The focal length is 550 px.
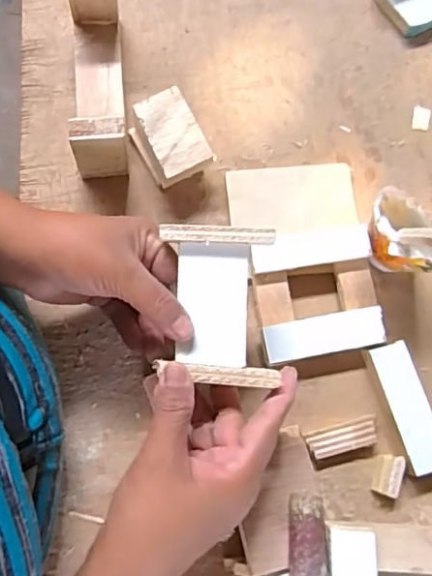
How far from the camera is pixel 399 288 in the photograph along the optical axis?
0.448 metres

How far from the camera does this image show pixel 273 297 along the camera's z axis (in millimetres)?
425

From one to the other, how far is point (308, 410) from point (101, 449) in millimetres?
151

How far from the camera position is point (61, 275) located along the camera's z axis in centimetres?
33.0

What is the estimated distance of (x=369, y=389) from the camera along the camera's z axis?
1.404 ft

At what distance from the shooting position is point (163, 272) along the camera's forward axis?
36.5 centimetres

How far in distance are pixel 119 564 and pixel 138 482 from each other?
3.9cm

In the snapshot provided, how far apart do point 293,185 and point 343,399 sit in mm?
167

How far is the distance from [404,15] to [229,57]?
162mm

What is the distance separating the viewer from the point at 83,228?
337 mm

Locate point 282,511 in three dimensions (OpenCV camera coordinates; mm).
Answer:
(40, 143, 392)

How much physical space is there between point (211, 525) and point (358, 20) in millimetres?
431

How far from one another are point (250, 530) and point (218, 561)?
3.5 centimetres

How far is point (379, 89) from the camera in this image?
0.480 metres

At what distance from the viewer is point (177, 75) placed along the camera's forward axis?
0.466 m

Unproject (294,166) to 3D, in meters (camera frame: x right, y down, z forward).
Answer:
(0.063, -0.105, 0.457)

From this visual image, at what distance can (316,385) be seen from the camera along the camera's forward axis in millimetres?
430

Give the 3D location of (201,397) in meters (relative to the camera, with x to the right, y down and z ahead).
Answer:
(-0.012, 0.067, 0.368)
